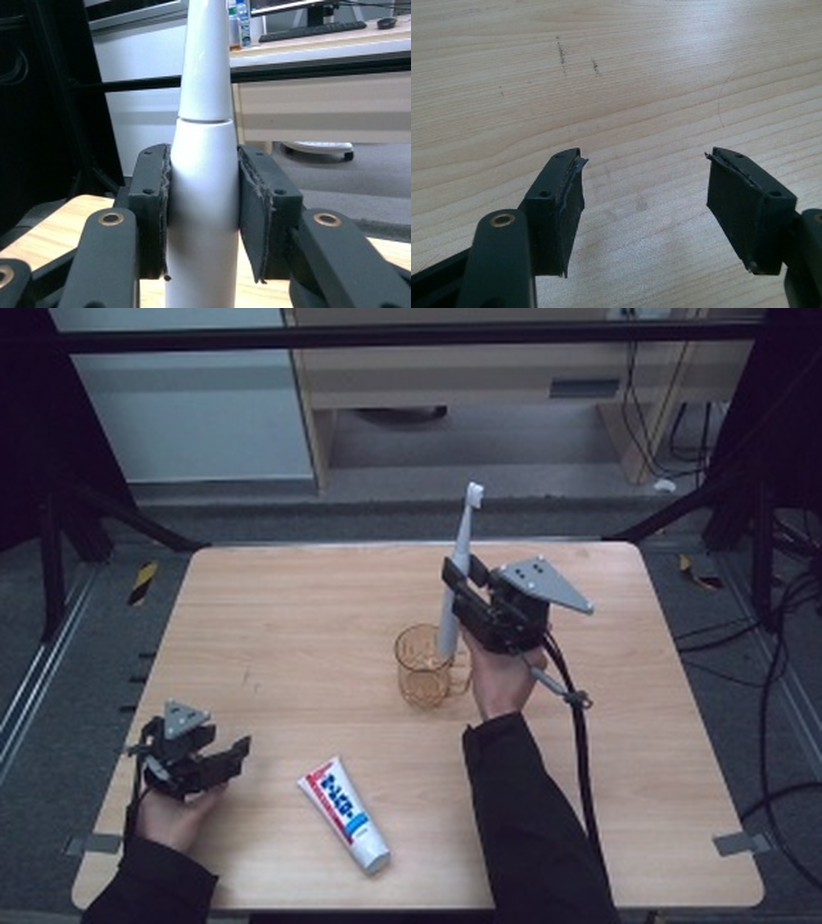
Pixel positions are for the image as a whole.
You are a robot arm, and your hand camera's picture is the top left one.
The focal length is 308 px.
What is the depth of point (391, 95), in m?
1.083
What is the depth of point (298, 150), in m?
1.773
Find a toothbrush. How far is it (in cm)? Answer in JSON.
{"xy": [202, 187], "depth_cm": 9.0}
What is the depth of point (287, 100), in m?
1.263
